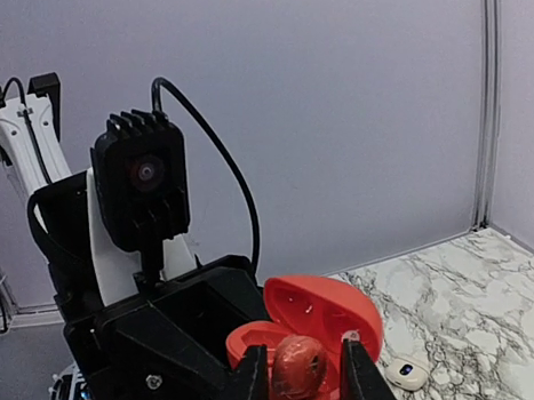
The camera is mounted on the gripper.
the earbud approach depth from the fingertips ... 214 mm
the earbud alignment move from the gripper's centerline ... 134 mm right, 346 mm down
